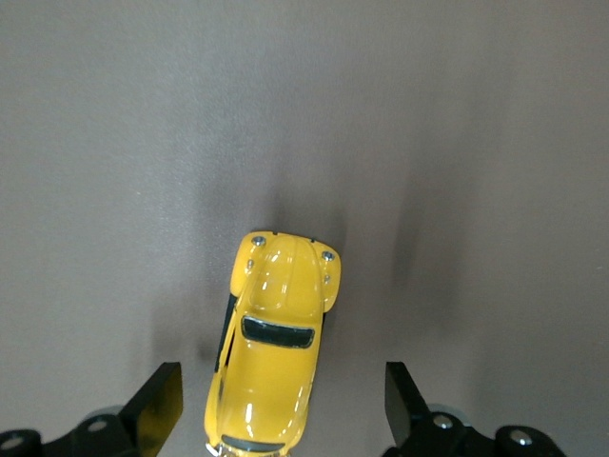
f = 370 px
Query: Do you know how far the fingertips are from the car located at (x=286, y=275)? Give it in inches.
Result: around 1.8 in
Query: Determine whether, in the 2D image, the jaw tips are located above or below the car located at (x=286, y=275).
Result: below
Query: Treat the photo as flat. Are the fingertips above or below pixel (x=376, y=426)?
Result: above
